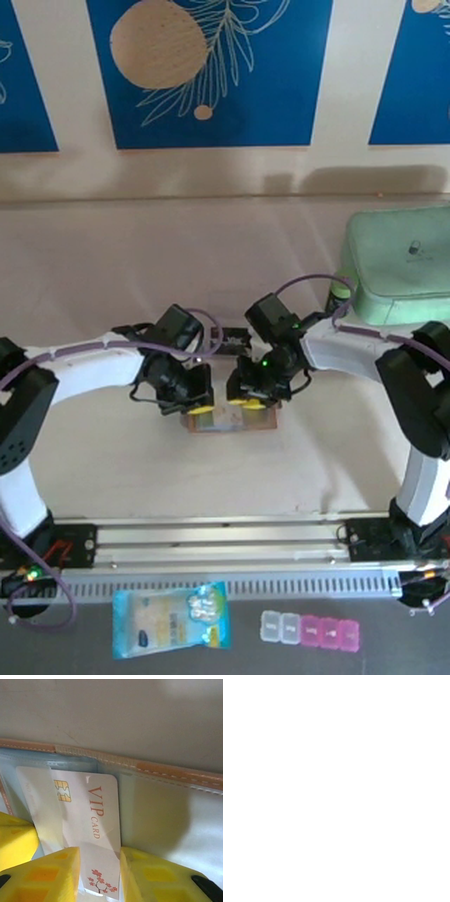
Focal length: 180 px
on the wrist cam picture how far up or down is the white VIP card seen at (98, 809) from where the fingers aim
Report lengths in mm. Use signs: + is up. 27
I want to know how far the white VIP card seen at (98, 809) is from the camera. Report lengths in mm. 83
